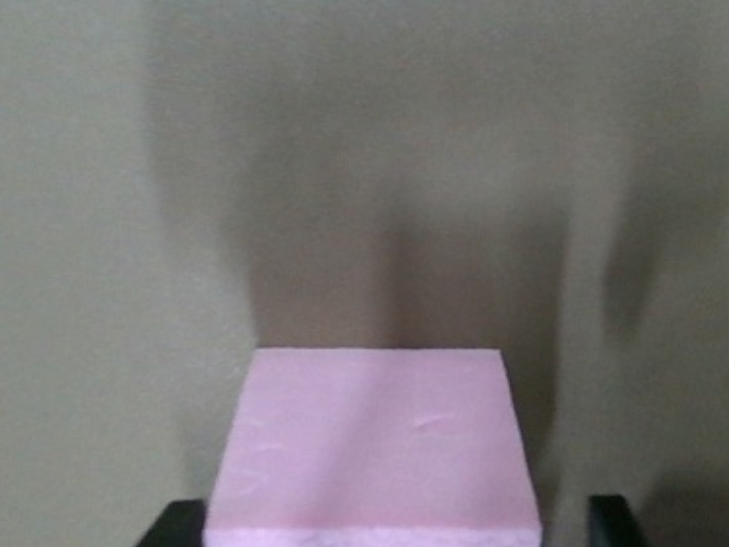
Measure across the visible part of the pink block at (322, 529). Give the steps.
True size ≈ 5.6 cm
Edges: (206, 529), (539, 529)
Size in the image = 539 − 206 = 333 px
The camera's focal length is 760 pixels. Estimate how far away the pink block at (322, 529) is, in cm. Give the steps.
Depth = focal length × true size ÷ size in the image = 760 × 5.6 ÷ 333 = 12.8 cm
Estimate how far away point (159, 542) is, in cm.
13.4
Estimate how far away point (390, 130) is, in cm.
16.7
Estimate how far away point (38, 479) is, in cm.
19.5
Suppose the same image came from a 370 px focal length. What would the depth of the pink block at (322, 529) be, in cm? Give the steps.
Depth = focal length × true size ÷ size in the image = 370 × 5.6 ÷ 333 = 6.2 cm
